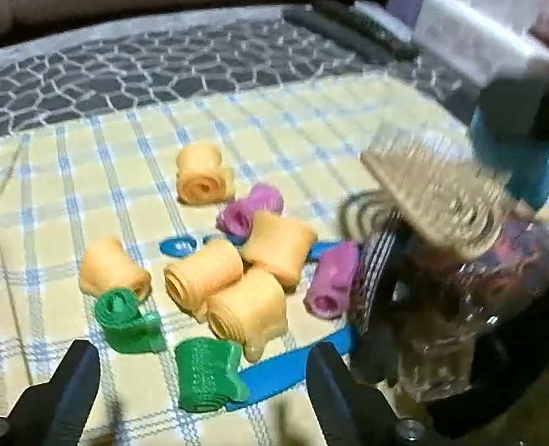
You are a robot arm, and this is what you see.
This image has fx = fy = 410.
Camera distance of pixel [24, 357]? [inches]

About 6.2 inches.

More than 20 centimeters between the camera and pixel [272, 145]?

Yes.

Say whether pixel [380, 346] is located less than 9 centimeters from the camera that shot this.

No.

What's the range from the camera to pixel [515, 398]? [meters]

About 0.155 meters.

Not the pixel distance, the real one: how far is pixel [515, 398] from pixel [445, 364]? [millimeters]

About 45 millimeters.

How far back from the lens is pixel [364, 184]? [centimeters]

About 28.5 centimeters.

